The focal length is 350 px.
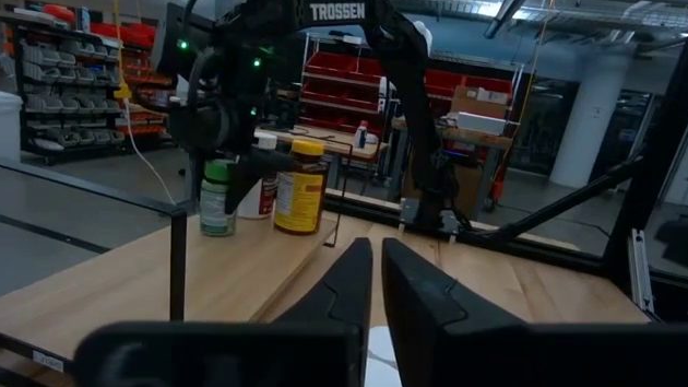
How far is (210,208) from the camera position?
18.77 inches

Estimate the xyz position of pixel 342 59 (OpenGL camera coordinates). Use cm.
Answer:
(-1.8, 148.1, -392.2)

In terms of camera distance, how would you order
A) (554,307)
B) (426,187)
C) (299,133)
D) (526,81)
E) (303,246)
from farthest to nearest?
(526,81), (299,133), (426,187), (554,307), (303,246)

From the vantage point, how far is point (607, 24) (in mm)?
3943

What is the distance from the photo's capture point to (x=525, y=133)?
177.64 inches

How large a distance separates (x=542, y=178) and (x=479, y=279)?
17.159ft

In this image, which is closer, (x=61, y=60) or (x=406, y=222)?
(x=406, y=222)

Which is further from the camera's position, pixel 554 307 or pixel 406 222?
pixel 406 222

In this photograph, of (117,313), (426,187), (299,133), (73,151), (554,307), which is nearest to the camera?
(117,313)

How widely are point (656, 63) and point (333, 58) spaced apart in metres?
3.840

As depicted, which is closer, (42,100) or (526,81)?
(42,100)

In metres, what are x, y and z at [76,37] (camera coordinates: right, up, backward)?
(-2.607, 1.519, -3.463)

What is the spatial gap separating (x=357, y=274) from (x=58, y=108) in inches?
175.10

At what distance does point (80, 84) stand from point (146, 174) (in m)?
1.205

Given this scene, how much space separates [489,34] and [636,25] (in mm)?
1523

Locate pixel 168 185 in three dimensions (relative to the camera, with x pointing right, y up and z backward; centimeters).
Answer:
(-161.6, 7.5, -326.9)

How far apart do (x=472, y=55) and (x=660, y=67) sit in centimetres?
217.1

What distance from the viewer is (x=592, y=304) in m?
0.567

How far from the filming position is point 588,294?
23.66 inches

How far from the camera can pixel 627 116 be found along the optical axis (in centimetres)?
425.0

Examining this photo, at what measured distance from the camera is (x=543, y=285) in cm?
60.5

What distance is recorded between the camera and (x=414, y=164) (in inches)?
28.28

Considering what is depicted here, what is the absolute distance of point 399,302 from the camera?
84 millimetres
